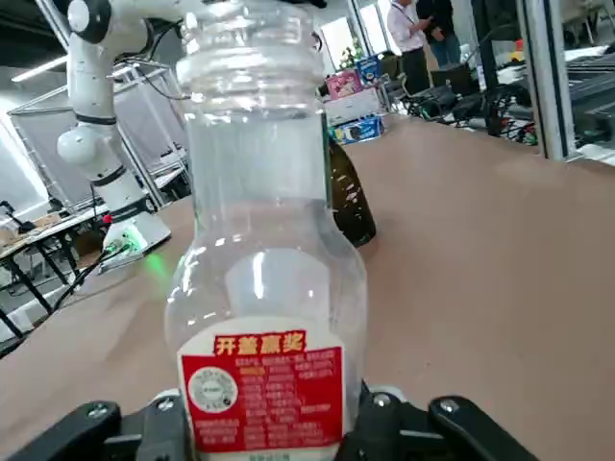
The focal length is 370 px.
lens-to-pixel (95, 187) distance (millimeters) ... 1065
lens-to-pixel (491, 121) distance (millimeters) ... 906
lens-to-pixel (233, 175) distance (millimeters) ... 95
